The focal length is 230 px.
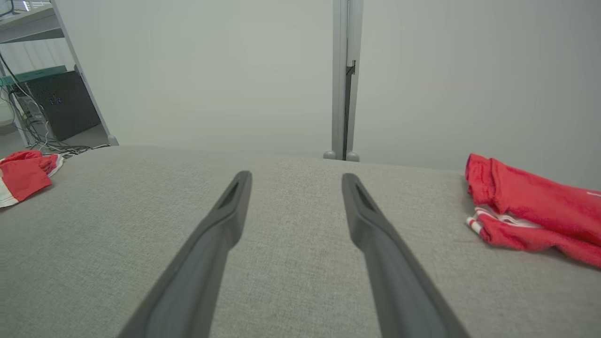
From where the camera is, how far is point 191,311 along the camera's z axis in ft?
0.175

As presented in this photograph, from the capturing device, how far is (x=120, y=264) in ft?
0.748

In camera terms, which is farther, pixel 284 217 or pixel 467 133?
pixel 467 133

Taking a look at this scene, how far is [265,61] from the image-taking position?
638 millimetres

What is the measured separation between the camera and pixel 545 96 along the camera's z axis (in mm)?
486

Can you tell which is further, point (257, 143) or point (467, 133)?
point (257, 143)

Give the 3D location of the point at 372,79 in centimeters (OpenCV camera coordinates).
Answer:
(18.6, -21.9, 58.3)

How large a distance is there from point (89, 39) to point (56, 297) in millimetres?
957

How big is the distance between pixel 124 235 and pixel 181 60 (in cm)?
63.4

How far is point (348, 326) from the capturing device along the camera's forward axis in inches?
6.68

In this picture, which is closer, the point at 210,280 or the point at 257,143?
the point at 210,280

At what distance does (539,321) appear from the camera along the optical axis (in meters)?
0.161

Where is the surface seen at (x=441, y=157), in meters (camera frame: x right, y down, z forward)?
(0.391, -0.022, 0.623)

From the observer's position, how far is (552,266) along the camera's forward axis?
20.0cm

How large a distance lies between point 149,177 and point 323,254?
0.328 meters

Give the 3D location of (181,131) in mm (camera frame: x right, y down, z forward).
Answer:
(-441, -126, 857)

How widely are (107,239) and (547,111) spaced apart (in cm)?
85.3

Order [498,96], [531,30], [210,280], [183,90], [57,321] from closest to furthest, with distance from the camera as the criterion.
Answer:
[210,280] < [57,321] < [531,30] < [498,96] < [183,90]

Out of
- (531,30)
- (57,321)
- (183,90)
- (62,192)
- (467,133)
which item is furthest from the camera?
(183,90)

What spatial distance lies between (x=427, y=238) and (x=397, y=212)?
4.5 cm

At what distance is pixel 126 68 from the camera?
79.0cm

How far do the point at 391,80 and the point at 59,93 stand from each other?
227.4 centimetres

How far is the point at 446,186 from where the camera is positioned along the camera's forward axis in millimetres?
326
